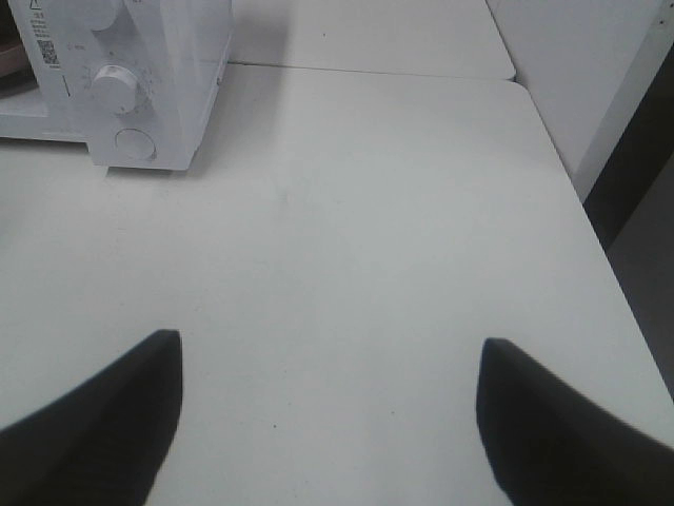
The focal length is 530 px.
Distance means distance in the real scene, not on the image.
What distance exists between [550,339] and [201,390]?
26.7cm

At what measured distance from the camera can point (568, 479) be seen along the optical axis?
0.084m

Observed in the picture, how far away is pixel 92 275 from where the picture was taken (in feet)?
1.429

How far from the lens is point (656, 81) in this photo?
50.6 cm

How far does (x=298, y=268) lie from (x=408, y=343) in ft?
0.371

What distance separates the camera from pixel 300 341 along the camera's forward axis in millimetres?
402

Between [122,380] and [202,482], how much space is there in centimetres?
27.4

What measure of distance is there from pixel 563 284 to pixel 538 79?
1.046 ft

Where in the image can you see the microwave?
(137, 74)

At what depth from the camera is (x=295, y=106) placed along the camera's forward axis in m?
0.625

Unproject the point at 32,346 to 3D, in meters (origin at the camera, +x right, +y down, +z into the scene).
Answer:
(-0.222, 0.082, 0.388)

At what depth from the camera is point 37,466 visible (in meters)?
0.065

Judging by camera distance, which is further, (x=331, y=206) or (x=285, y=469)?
(x=331, y=206)

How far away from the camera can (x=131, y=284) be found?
0.432 metres

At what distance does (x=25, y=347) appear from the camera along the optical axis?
0.387m

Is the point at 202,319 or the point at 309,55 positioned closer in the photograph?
the point at 202,319

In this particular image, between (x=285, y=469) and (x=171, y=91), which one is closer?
(x=285, y=469)

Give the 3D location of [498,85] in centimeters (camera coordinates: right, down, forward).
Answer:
(21.0, -19.2, 68.7)
